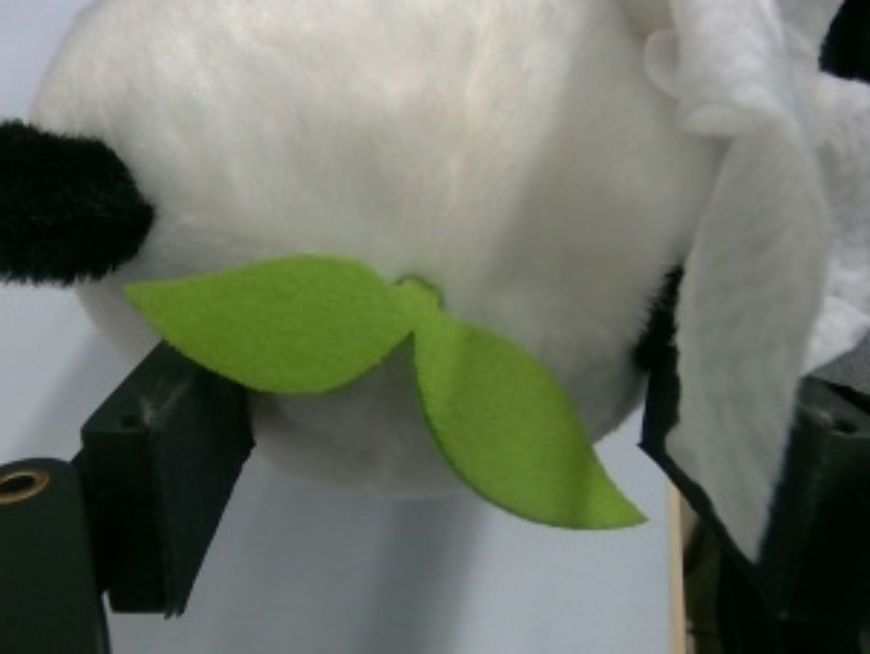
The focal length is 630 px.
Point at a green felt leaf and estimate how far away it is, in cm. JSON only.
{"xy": [289, 324], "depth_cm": 7.0}
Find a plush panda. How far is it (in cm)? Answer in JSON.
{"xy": [375, 171], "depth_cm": 8.4}
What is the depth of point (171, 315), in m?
0.07
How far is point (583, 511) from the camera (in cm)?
7.6
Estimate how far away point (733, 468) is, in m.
0.07
